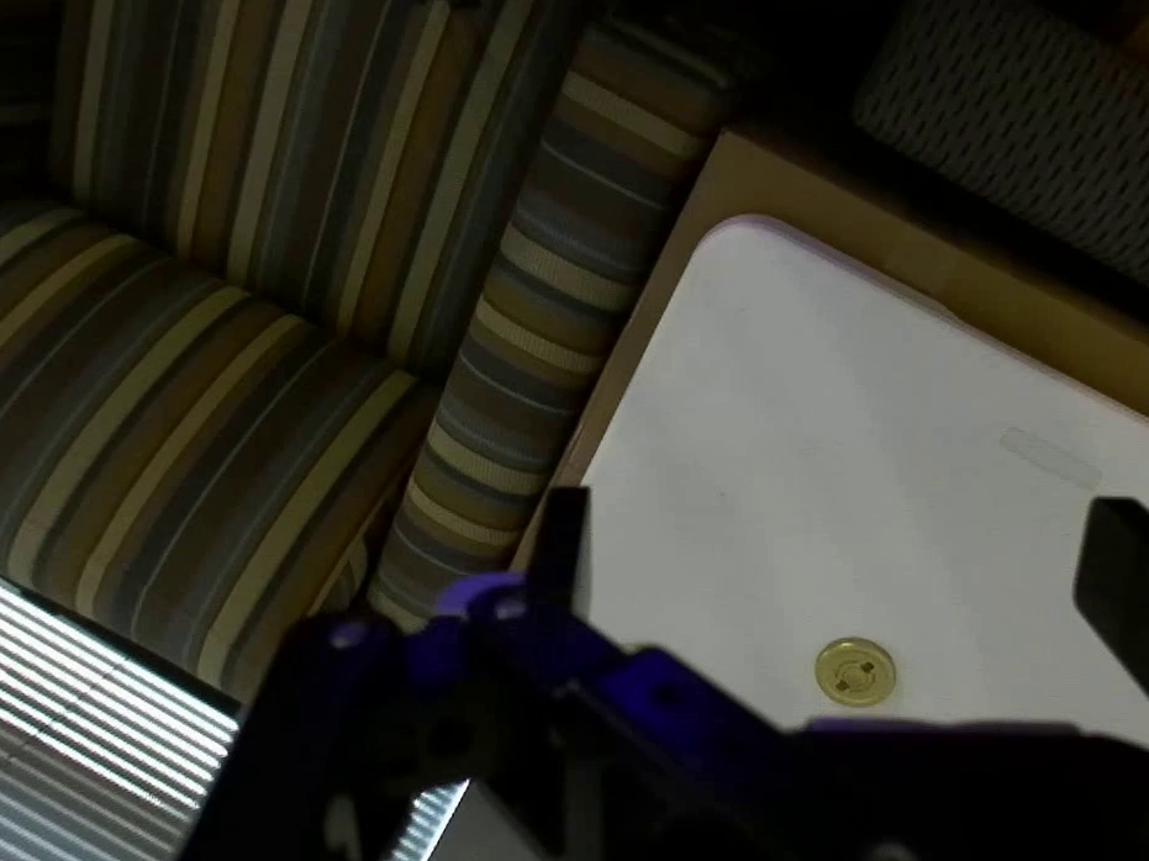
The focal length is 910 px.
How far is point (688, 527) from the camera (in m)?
0.754
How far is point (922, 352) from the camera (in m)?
0.657
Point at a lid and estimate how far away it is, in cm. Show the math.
Location: (857, 672)
Edges: (815, 672), (896, 672)
Span in the image = 896 - 815 = 81 px
Physical span ~ 6.8 cm
Distance from the camera = focal length * physical span / span in the image = 910 * 6.8 / 81 = 76.4 cm
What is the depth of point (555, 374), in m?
0.778
